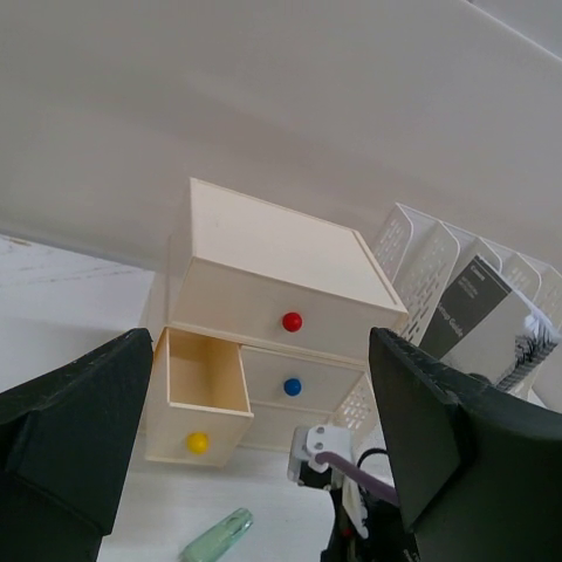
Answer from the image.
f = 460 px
(1) Shifting the gripper to the camera's left: is that moving closer to the pale green tube?
Solution: Yes
(2) If I crop a thin strip at a time from the right side, which of the yellow knob at column 197, row 441 or the red knob at column 290, row 321 stays in the picture longer?
Solution: The yellow knob
(3) After rotating the image 180 degrees, would the yellow knob at column 197, row 441 be shown lower than the pale green tube?
Solution: Yes
(4) Were this image turned on its side counterclockwise, would the yellow knob at column 197, row 441 be shown below or above the blue knob at column 293, row 386?
Solution: Below
(5) Taking the top-left corner as the origin, which would have the minimum y pixel coordinate, the yellow knob at column 197, row 441 or the pale green tube?
Solution: The yellow knob
